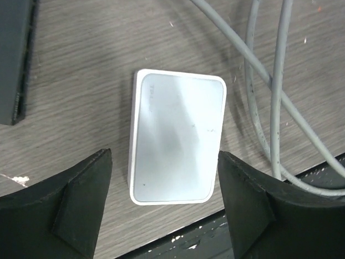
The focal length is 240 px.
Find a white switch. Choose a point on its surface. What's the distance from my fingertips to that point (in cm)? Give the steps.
Where the fingertips would meet: at (164, 156), depth: about 14.9 cm
White switch: at (177, 137), depth: about 18.1 cm
Ahead = object depth - fingertip depth = 18.1 - 14.9 = 3.2 cm
Right of the fingertips: about 1.0 cm
Down from the fingertips: about -1.0 cm
Total distance = sqrt(ahead^2 + right^2 + down^2) = sqrt(3.2^2 + 1.0^2 + (-1.0)^2) = 3.5 cm
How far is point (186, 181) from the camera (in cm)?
19.1
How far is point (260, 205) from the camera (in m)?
0.08
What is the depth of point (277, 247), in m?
0.07
